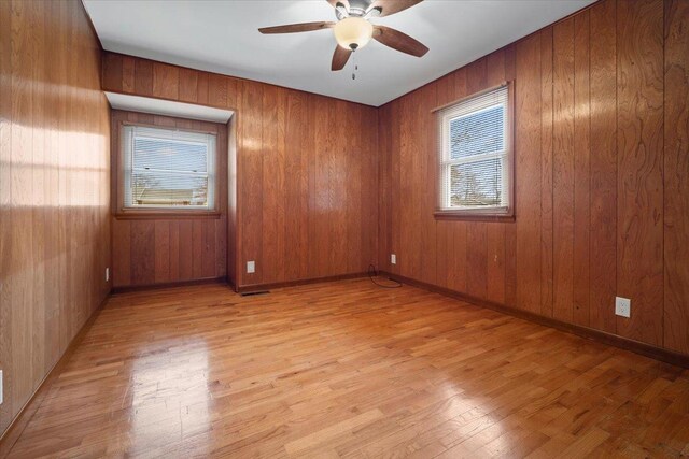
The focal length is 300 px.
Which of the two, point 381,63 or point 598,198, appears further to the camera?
point 381,63

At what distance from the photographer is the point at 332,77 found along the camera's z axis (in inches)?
136

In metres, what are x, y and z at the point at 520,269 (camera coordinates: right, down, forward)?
(1.57, 0.35, 2.69)

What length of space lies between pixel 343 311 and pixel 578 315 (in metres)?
1.88

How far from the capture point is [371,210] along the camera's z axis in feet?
14.4

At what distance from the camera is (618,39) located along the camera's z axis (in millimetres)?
2064

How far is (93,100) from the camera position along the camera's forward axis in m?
2.56

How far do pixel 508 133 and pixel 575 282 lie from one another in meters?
1.39

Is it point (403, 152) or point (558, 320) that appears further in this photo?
point (403, 152)

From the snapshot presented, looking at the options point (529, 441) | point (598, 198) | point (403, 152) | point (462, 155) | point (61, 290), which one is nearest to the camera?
point (529, 441)

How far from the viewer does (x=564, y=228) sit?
2.37m

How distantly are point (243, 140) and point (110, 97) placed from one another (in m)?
1.34

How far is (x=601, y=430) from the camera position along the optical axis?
1.29 m

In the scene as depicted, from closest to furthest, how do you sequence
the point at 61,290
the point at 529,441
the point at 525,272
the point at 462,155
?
the point at 529,441, the point at 61,290, the point at 525,272, the point at 462,155

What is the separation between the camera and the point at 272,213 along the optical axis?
3729 mm

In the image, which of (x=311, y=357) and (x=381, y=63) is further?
(x=381, y=63)

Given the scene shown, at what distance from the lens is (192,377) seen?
1.70 m

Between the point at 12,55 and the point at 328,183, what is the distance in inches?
121

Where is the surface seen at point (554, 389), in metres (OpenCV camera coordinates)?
(1.10, 0.84, 1.59)

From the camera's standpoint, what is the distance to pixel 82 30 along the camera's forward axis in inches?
87.5

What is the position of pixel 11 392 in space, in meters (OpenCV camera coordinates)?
(-1.35, 0.66, 1.23)

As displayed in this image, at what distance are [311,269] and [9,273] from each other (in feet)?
9.62

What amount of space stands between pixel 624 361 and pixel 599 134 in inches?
60.3
